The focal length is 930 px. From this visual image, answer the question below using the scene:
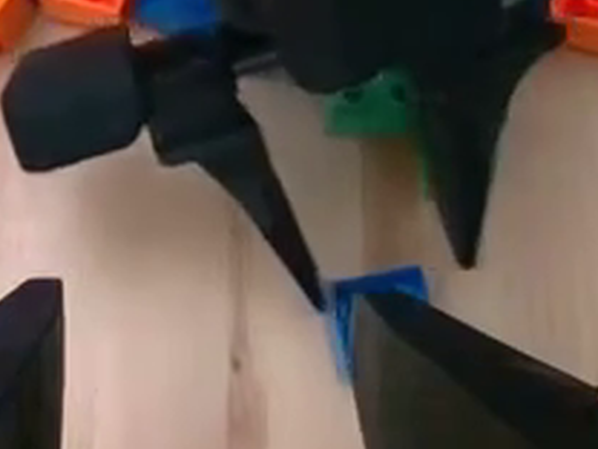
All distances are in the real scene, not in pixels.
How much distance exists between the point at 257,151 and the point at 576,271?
146 mm

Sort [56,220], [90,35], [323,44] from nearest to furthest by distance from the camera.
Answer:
[323,44]
[90,35]
[56,220]

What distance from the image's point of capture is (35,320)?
0.089 m

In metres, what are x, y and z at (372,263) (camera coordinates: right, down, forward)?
(0.024, 0.014, 0.348)

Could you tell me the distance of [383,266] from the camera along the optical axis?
0.349 m

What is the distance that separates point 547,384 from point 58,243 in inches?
10.75

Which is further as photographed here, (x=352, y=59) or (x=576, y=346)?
(x=576, y=346)

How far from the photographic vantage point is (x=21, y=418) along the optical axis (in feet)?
0.257

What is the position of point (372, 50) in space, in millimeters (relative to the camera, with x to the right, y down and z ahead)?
(16, -41, 222)

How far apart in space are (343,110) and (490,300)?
3.33 inches

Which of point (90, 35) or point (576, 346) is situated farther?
point (576, 346)

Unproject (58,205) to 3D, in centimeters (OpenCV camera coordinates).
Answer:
(-8.9, -0.7, 33.9)

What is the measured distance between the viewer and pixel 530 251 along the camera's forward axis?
0.356m

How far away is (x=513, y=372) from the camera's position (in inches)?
3.44

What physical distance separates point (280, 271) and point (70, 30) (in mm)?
123

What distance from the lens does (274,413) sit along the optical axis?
0.332m

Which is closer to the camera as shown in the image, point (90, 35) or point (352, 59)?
point (352, 59)

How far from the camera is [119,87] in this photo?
247mm

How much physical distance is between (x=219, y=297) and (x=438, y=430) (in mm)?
256

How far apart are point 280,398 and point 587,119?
0.155m

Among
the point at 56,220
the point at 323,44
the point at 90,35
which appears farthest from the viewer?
the point at 56,220

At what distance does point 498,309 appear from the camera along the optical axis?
0.350 meters

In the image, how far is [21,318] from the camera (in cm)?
9.0
